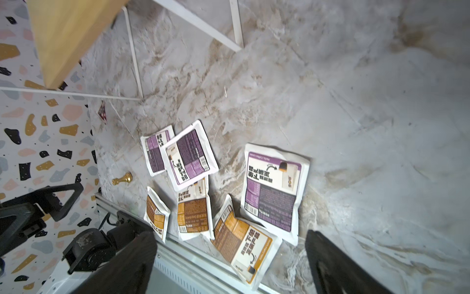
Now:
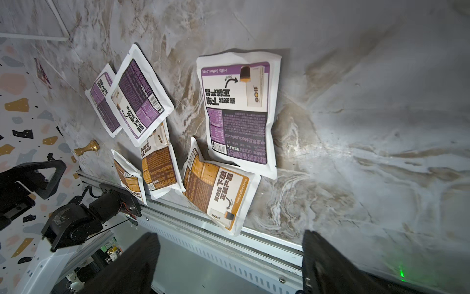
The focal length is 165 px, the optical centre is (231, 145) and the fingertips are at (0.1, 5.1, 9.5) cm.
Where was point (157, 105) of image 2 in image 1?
[205, 165]
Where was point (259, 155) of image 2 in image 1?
[285, 224]
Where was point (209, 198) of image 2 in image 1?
[236, 251]
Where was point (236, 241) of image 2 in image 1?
out of view
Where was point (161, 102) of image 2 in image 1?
[209, 163]
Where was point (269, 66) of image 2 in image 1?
[301, 167]
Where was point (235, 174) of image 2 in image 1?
[262, 234]
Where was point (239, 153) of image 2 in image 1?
[268, 218]
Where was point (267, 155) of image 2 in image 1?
[291, 226]
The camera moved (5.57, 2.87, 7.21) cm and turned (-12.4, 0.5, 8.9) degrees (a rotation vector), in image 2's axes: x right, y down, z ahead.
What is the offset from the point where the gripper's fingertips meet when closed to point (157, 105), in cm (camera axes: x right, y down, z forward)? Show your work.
In image 1: (205, 165)
Lens distortion: small
Corrected for the turn = (205, 165) rotated by (12.4, -0.5, -8.9) degrees = (204, 133)
Parallax in x = 204 - 157 = 47 px
Pixels from centre = 204 - 231 = -27 px
Depth = (focal length * move right - pixels from centre * move ahead) / parallax = (165 * 5.57 - (-27) * 7.21) / 47 = (919.05 - (-194.67)) / 47 = 1113.72 / 47 = 23.7 cm
Right of the camera ~ -10.7 cm
Down from the camera ~ -5.4 cm
Offset = (right, down, depth) - fingertips = (-10.7, -5.4, 23.7) - (0.1, 5.1, 9.5) = (-10.8, -10.5, 14.2) cm
If I closed now, would that point be between the fingertips? no
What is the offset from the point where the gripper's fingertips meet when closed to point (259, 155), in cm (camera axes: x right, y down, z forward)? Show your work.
In image 1: (285, 224)
Lens distortion: small
Corrected for the turn = (285, 224) rotated by (12.4, -0.5, -8.9) degrees = (288, 175)
Parallax in x = 288 - 259 = 29 px
Pixels from centre = 288 - 231 = 57 px
Depth = (focal length * move right - pixels from centre * move ahead) / parallax = (165 * 5.57 - 57 * 7.21) / 29 = (919.05 - 410.97) / 29 = 508.08 / 29 = 17.5 cm
Right of the camera ~ 3.0 cm
Down from the camera ~ 0.9 cm
Offset = (right, down, depth) - fingertips = (3.0, 0.9, 17.5) - (0.1, 5.1, 9.5) = (2.9, -4.2, 8.0) cm
If I closed now, would that point be between the fingertips? no
